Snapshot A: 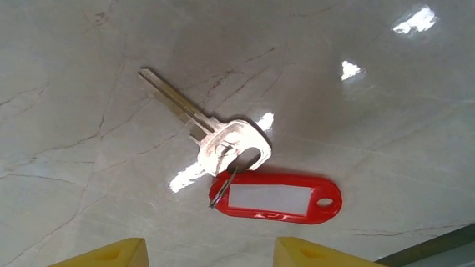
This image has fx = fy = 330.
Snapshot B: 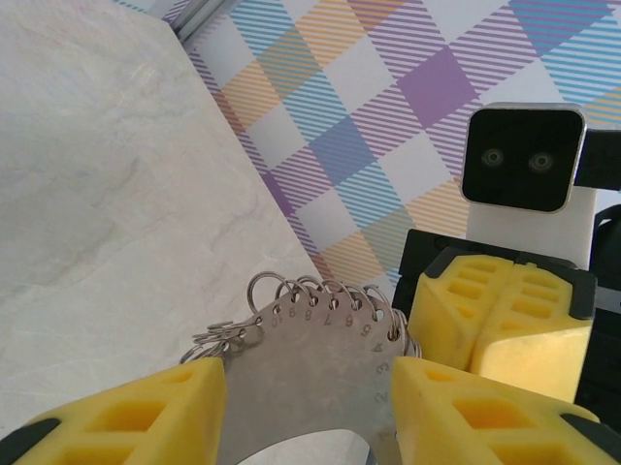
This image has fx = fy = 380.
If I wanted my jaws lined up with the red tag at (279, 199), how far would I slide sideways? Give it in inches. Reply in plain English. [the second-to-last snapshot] Maybe 1.0 inches right.
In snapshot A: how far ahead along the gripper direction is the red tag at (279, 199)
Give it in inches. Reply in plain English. 1.1 inches ahead.
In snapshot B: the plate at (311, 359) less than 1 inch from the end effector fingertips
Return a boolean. False
